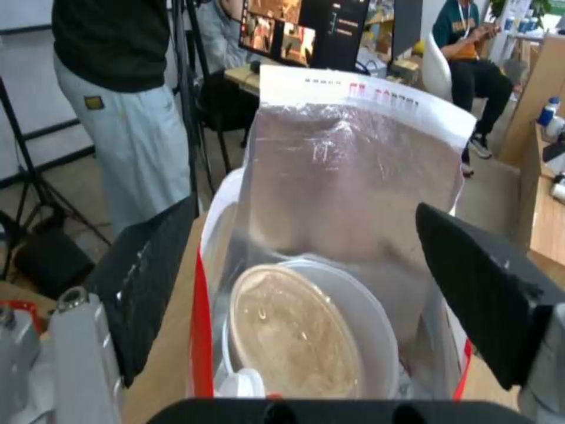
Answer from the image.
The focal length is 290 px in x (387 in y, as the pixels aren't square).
<question>Depth estimate for the point at (93, 253), please. Roughly is fine.</question>
<answer>1.7 m.</answer>
<question>What's the camera depth reading for the point at (473, 186)? Roughly is fine.</question>
<answer>Roughly 2.4 m.</answer>
<question>What's the distance to the point at (152, 149) from the camera position? Roughly is fine.</question>
<answer>I'd say 0.9 m.</answer>
<question>Which of these is closer to the viewer: the point at (305, 165) or the point at (522, 118)?</question>
<answer>The point at (305, 165) is nearer.</answer>
<question>How far from the camera would you say the point at (198, 348) is? Roughly is fine.</question>
<answer>The depth is 0.2 m.</answer>
<question>Estimate, in the real 3D scene, the distance from the point at (198, 348) to the point at (305, 165). Roughly is fine.</question>
<answer>Around 0.3 m.</answer>
